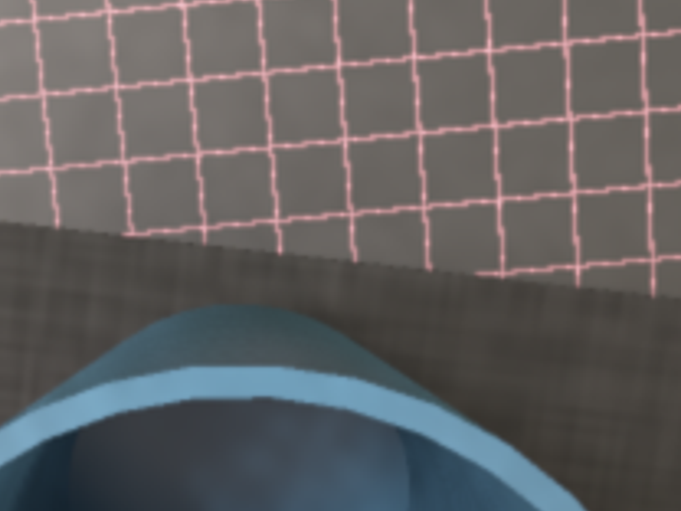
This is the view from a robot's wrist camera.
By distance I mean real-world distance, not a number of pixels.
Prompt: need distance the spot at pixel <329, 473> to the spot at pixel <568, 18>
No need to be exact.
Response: Roughly 8 cm

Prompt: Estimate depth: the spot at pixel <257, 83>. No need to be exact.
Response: Roughly 25 cm

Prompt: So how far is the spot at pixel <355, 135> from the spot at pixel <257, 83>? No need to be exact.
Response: Roughly 2 cm

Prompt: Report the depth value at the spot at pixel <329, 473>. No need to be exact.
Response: Roughly 25 cm

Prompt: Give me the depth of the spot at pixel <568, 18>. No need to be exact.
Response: Roughly 25 cm

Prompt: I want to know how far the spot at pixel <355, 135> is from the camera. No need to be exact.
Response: Roughly 25 cm

